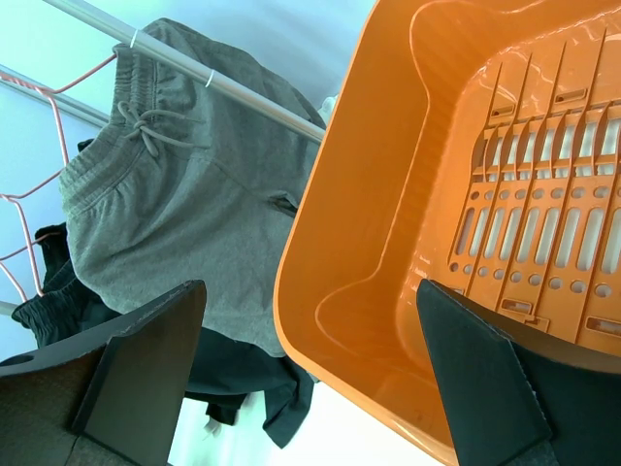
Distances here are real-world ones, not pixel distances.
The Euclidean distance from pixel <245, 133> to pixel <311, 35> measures 26 cm.
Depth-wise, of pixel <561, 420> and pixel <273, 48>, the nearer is pixel <561, 420>.
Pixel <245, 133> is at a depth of 55 cm.
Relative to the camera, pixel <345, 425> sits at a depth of 44 cm.
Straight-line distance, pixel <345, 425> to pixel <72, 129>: 89 cm.
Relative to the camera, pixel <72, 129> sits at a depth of 89 cm.
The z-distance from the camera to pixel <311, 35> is 67 cm.
